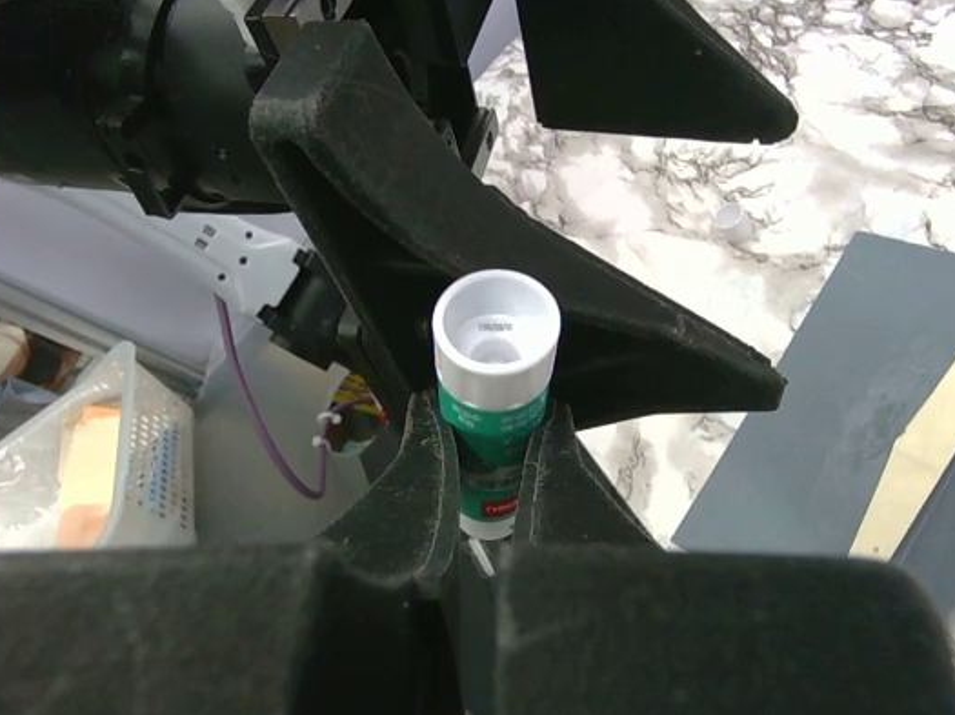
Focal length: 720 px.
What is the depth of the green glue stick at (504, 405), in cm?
11.9
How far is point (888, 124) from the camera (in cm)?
45.9
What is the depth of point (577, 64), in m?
0.204
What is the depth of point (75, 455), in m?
0.783
